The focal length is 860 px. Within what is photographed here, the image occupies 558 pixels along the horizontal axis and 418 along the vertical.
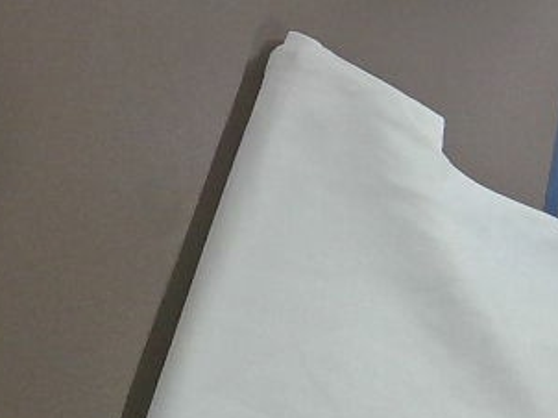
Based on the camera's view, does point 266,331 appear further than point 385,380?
No

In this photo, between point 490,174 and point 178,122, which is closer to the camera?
point 178,122

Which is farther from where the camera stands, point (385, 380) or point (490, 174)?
point (490, 174)

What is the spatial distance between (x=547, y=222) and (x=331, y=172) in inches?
4.66

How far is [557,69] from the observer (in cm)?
41.0

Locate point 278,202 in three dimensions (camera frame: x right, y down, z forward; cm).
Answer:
(0.0, -0.2, 31.4)

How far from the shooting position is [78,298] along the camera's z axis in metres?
0.27

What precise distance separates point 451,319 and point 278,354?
85 mm

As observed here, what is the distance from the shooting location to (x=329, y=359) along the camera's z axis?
0.32m

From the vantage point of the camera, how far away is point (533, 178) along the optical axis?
0.39m

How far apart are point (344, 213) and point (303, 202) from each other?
1.9cm

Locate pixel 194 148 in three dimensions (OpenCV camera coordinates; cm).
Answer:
(-2.9, -2.1, 29.9)

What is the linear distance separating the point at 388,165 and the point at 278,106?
55 mm

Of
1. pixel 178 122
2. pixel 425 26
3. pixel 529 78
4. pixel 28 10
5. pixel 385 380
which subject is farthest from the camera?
pixel 529 78

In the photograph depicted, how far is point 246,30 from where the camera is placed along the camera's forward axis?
31.7 cm

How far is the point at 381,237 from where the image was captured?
34.0 centimetres

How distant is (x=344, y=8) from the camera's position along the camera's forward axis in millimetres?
345

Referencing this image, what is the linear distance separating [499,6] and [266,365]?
20.2 cm

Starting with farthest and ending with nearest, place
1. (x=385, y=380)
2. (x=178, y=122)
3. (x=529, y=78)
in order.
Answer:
(x=529, y=78)
(x=385, y=380)
(x=178, y=122)

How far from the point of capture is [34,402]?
258mm

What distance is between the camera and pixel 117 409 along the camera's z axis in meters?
0.27

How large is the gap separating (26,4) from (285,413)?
0.16 meters

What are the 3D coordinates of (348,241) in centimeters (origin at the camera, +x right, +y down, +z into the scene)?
(2.6, 1.2, 33.0)
